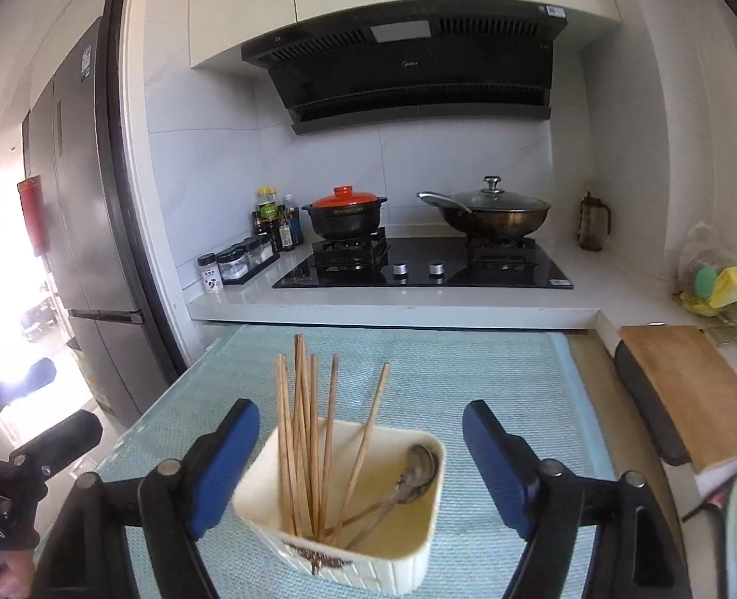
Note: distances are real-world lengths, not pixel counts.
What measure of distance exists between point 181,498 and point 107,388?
177.0 centimetres

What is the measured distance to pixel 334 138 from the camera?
1.073 metres

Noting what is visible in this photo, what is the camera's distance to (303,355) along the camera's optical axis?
0.303 m

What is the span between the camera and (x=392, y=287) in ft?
2.416

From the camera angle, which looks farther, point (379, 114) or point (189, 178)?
point (379, 114)

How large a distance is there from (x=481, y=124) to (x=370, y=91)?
39.3 centimetres

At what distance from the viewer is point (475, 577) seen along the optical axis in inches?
8.37

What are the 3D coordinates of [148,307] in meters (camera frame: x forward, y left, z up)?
(0.758, 0.631, -0.016)

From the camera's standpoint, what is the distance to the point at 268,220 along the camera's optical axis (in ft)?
3.630

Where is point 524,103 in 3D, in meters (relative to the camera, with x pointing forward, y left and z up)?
(0.787, -0.500, 0.630)

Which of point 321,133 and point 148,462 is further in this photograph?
point 321,133

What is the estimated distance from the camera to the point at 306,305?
27.76 inches

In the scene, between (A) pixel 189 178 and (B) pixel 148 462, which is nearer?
(B) pixel 148 462

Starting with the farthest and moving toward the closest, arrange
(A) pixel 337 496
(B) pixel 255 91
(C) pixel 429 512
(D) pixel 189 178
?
(B) pixel 255 91 → (D) pixel 189 178 → (A) pixel 337 496 → (C) pixel 429 512

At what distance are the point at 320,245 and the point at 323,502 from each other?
2.496ft

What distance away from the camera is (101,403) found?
4.528 ft

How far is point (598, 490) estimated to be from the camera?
62mm

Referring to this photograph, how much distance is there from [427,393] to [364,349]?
6.84 inches

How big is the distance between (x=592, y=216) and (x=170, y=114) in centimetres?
132.6

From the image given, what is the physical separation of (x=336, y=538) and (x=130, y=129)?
92.0cm

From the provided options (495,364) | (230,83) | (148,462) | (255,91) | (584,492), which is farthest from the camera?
(255,91)

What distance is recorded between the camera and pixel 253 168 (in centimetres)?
109.6

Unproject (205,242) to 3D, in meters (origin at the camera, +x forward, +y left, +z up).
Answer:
(0.875, 0.496, 0.179)
